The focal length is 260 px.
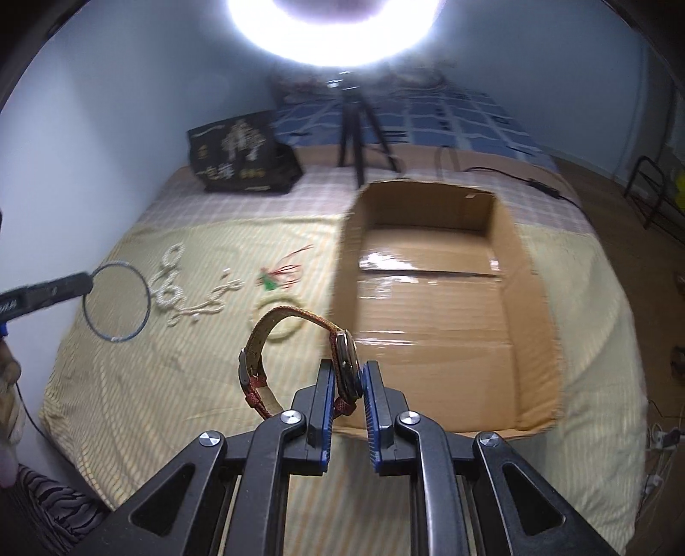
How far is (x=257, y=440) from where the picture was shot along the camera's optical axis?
68 millimetres

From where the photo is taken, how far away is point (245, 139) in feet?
1.189

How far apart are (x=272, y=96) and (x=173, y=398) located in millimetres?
1223

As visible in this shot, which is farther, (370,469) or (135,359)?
(135,359)

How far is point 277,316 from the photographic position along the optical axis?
0.137 m

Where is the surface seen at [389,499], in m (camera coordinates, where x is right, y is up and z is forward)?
(0.035, -0.159, 0.161)

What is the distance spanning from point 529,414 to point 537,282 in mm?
113

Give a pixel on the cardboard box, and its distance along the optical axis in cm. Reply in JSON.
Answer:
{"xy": [531, 308], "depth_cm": 19.2}

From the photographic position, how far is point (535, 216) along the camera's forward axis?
1.049 ft

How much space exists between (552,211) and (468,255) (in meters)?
0.232

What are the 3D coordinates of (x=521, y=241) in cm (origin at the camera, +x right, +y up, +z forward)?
(17.3, 5.5, 21.3)

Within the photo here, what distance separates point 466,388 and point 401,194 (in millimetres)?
222

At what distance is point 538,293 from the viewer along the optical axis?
18.1 centimetres

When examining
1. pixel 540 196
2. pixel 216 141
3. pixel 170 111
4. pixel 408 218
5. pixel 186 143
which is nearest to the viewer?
pixel 408 218

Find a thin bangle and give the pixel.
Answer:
[117, 301]

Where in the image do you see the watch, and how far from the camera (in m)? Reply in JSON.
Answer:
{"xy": [344, 363], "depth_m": 0.112}

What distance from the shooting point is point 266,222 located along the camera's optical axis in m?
0.370

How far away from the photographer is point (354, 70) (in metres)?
0.273

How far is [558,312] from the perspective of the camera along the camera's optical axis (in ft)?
0.737
